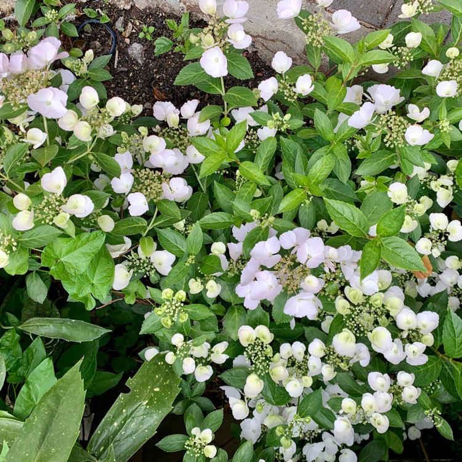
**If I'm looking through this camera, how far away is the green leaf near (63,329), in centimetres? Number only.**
89.9

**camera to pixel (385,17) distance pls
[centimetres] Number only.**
101.7

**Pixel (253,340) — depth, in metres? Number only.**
0.823

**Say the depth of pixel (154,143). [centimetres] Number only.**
83.7

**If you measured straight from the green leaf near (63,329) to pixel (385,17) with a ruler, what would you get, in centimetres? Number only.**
66.9

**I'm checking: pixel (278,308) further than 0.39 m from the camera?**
Yes.

